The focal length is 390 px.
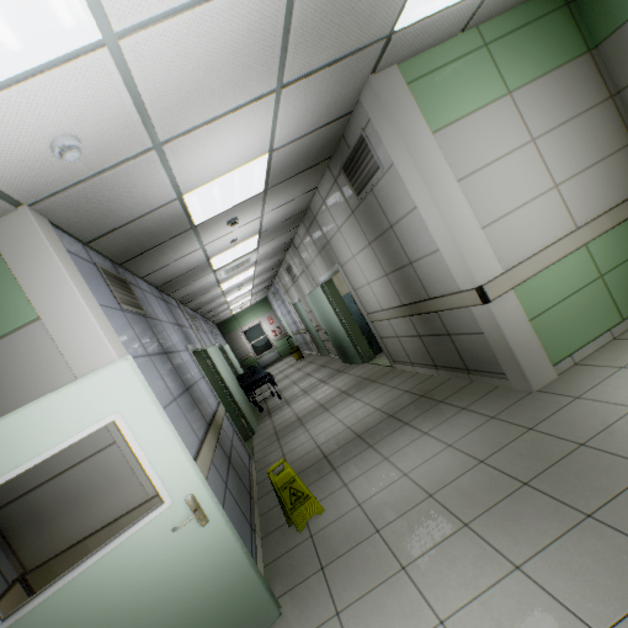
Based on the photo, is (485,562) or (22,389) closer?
(485,562)

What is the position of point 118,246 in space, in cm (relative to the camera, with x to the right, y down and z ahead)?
(-206, -69, 415)

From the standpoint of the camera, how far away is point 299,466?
5052 millimetres

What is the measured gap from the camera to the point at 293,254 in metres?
10.1

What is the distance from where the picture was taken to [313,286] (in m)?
9.93

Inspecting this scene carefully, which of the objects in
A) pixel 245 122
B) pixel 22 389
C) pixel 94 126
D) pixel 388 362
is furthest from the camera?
pixel 388 362

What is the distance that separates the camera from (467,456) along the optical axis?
331 centimetres

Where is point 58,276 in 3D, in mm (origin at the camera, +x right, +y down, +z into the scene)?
(-1747, -246, 2668)

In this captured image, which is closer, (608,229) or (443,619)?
(443,619)

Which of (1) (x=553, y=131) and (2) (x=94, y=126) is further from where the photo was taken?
(1) (x=553, y=131)

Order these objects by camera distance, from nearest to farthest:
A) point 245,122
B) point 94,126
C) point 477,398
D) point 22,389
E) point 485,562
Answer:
1. point 485,562
2. point 94,126
3. point 22,389
4. point 245,122
5. point 477,398

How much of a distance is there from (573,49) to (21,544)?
6356 mm

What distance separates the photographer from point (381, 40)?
3.26 m

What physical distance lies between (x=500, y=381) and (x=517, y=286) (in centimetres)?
104

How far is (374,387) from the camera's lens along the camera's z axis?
6.74 metres

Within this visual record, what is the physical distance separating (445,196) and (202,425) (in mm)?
3369

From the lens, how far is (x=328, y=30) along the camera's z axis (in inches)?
108

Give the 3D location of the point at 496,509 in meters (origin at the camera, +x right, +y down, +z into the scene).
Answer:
(1.20, 1.29, 2.54)

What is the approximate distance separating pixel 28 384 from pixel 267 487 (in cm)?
321

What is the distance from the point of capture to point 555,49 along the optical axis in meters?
4.11

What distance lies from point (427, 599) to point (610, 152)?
4.44 meters

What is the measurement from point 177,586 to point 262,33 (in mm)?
3355

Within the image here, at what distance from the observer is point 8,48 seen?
5.46 ft
